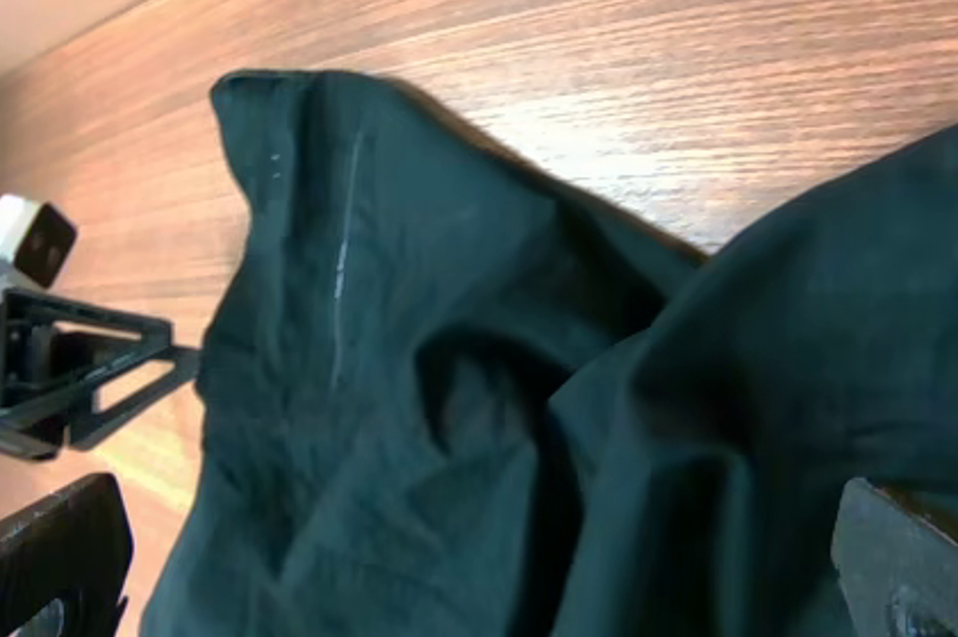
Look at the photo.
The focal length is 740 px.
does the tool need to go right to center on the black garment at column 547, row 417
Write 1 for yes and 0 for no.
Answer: 1
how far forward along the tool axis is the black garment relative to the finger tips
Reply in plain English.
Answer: Roughly 16.2 cm ahead of the tips.
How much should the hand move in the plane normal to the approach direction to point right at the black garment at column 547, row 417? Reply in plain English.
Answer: You'd move 1.8 cm to the right and 11.0 cm down.
